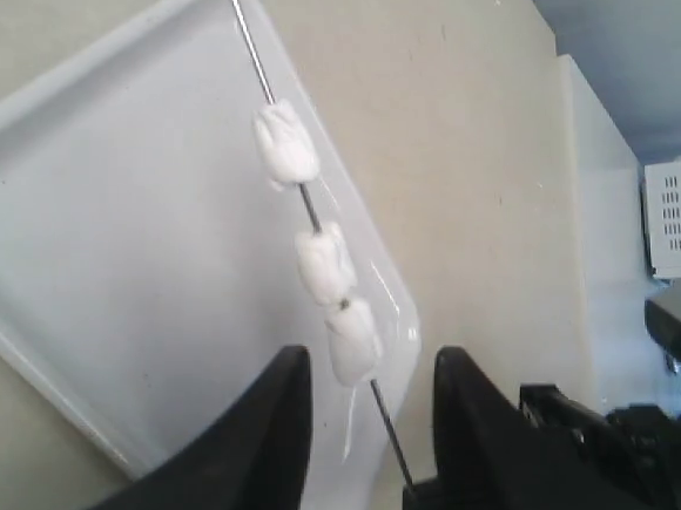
<question>Determine how far the end effector tips are from the skewer at (248, 36).</question>
<answer>roughly 0.214 m</answer>
<question>gripper axis vs the tray at (126, 213): inside 0.05 m?</question>
<answer>No</answer>
<question>Determine if the end effector, advanced 0.2 m along its pointing direction, would still be short of the tray at (126, 213).</question>
<answer>No</answer>
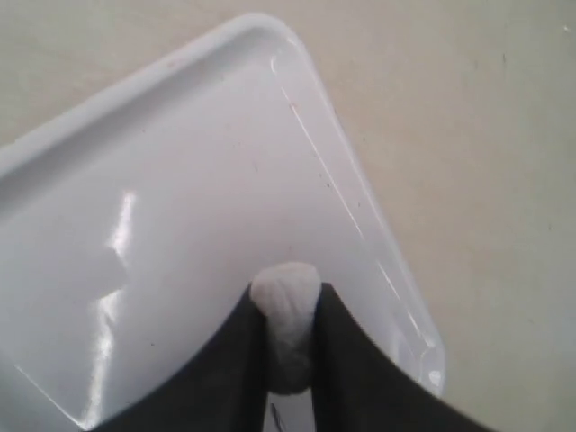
<question>Determine how far the end effector tips are from the tray at (180, 162).</question>
<answer>roughly 0.088 m</answer>
